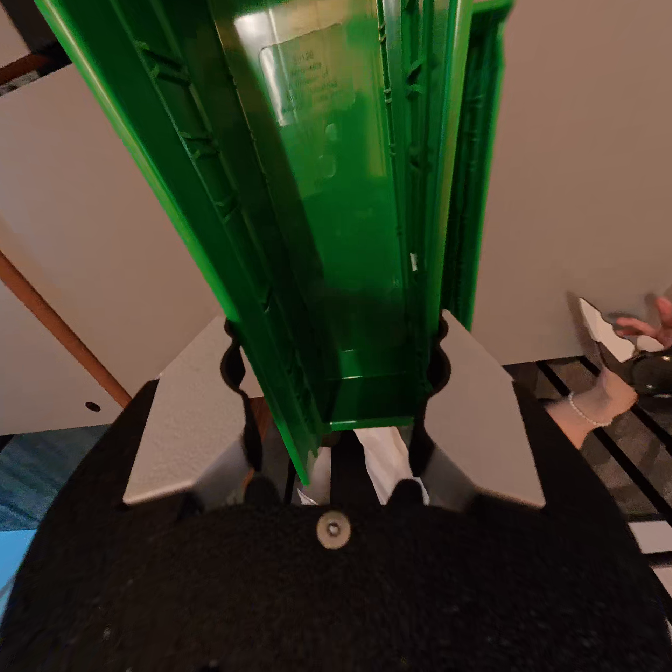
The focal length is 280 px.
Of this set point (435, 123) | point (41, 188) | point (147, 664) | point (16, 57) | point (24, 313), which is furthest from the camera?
point (24, 313)

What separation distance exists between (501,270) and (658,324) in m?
0.29

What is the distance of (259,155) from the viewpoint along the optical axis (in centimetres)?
15.7

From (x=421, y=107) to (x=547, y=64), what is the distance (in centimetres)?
36.0

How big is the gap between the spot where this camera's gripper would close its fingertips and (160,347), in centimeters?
56.9

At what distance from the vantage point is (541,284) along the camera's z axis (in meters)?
0.45

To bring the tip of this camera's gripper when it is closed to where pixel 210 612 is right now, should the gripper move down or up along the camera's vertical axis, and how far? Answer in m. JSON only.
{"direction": "down", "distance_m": 0.055}

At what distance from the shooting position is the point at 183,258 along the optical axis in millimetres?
474

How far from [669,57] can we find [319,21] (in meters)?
0.43

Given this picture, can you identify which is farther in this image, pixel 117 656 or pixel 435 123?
pixel 435 123

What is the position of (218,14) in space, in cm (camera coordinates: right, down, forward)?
(-5.3, -14.5, 12.7)

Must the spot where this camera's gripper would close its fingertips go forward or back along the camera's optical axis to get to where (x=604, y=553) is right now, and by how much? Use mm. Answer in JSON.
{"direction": "back", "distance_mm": 102}

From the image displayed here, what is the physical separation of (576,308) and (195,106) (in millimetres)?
579

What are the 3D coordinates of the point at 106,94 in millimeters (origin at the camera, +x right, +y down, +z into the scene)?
(-66, -69, 80)

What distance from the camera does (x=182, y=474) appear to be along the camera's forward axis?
0.06 metres

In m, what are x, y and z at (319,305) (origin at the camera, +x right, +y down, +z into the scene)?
(-0.013, -0.023, 0.214)

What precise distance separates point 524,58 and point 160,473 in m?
0.49

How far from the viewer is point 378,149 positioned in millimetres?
151

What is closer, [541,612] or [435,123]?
[541,612]

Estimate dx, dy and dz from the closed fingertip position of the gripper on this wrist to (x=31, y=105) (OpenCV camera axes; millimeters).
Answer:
(-400, -289, 218)

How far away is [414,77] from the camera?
0.11 metres

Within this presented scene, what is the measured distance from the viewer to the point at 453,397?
0.08m

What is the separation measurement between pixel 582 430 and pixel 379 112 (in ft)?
2.11

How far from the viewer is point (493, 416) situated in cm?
7.6

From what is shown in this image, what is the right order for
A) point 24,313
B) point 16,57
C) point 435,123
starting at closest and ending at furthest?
1. point 435,123
2. point 16,57
3. point 24,313

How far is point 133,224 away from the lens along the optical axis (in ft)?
1.47

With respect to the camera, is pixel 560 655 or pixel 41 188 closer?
pixel 560 655
